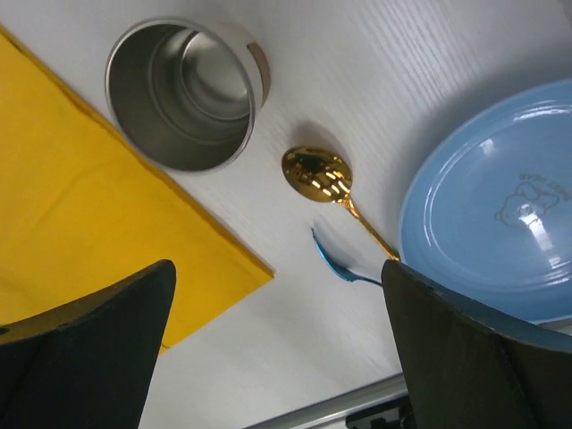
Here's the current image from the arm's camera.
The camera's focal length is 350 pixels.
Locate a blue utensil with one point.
[335, 264]
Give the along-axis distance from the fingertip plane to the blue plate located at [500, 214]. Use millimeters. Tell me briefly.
Something like 96 millimeters.
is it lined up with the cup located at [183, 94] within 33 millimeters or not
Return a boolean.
false
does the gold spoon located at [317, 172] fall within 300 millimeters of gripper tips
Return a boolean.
true
